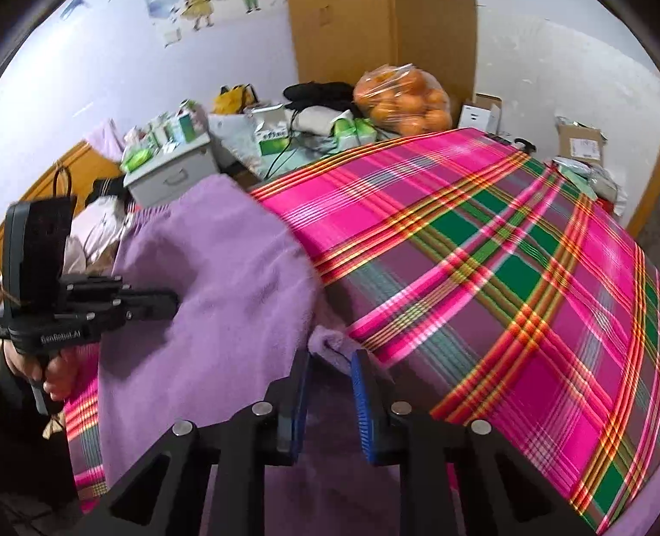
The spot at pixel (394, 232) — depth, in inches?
Around 9.0 inches
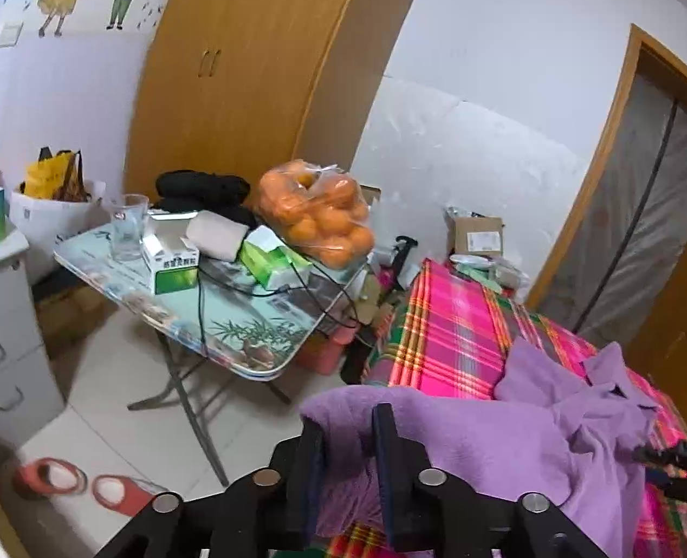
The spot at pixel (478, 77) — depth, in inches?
Around 44.7 inches
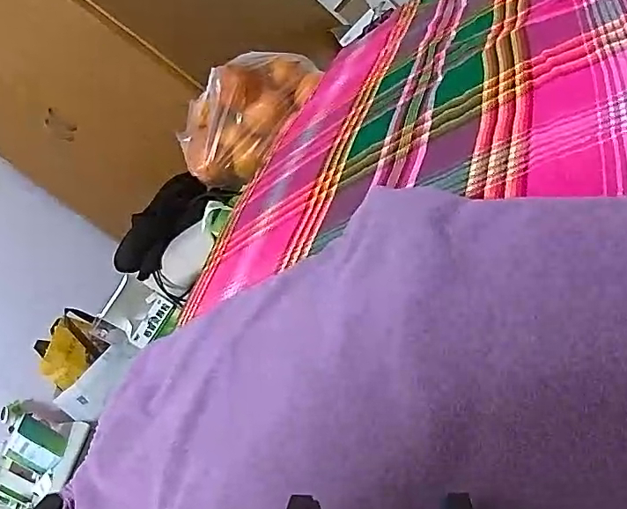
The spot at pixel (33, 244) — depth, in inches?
Around 63.1 inches
